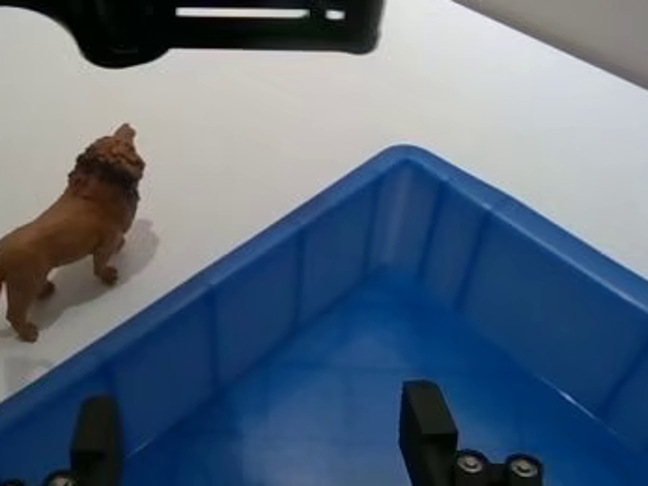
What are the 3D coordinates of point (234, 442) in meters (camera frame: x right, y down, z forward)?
(-0.037, 0.082, 0.302)

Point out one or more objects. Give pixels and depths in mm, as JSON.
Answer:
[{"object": "brown doll", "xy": [70, 242], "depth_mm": 317}]

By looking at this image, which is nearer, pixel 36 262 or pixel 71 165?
pixel 36 262

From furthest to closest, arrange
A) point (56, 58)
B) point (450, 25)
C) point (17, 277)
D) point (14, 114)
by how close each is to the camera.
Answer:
point (450, 25) → point (56, 58) → point (14, 114) → point (17, 277)

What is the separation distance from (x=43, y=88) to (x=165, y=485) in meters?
0.283

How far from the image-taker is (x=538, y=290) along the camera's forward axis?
31.3cm

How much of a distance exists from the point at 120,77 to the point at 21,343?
0.690ft

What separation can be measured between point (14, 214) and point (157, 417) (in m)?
0.162

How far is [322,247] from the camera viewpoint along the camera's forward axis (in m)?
0.317

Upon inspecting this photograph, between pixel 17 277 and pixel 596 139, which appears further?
pixel 596 139

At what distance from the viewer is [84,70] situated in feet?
1.543

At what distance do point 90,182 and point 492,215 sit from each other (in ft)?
0.570

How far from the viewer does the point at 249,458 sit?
298 millimetres

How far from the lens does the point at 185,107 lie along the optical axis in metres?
0.454

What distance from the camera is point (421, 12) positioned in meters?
0.546

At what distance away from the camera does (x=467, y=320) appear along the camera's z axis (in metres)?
0.353

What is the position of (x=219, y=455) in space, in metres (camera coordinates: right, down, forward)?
(-0.043, 0.086, 0.298)

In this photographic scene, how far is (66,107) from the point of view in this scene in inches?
17.56
